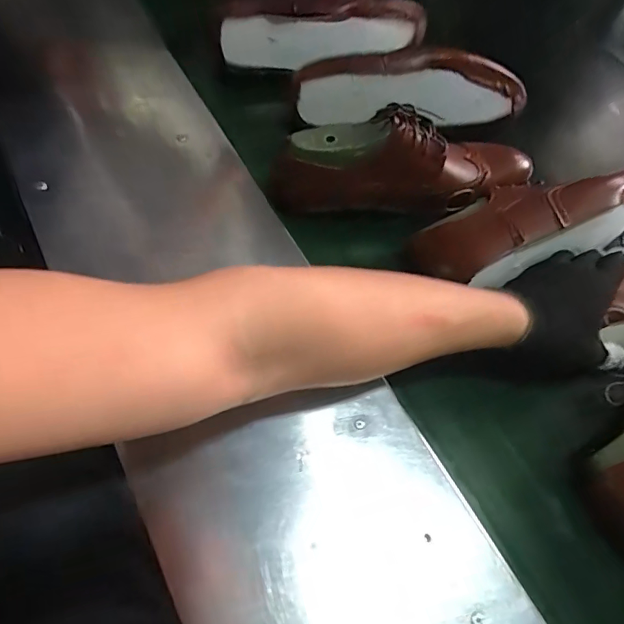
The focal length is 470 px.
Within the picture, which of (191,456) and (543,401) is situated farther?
(543,401)

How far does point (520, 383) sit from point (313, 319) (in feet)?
0.897

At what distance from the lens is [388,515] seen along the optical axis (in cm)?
36.2

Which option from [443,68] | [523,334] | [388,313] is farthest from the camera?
[443,68]

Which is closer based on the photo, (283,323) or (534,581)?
(283,323)

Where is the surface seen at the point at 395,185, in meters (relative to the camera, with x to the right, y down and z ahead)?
(0.086, -0.131, 0.486)

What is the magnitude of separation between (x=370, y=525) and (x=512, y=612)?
11.3 cm

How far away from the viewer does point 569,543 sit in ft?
1.363

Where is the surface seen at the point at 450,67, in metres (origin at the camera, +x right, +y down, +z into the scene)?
(0.154, -0.272, 0.526)

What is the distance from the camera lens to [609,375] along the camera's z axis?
42.9 cm

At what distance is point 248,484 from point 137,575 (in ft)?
0.337

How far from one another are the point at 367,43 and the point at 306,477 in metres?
0.537

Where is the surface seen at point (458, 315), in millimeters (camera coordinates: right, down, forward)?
(100, 2, 323)

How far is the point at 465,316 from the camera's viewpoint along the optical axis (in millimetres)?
326

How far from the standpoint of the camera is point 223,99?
0.649 metres

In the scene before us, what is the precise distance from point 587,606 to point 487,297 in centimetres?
27.9

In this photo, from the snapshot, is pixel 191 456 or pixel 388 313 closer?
pixel 388 313

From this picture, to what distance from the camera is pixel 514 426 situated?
0.450m

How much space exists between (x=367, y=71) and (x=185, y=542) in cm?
50.4

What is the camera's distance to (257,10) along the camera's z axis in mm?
567

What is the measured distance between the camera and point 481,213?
456 mm

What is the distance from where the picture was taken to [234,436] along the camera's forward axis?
1.232 ft

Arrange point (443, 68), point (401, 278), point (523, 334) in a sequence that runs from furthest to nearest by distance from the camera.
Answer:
point (443, 68), point (523, 334), point (401, 278)
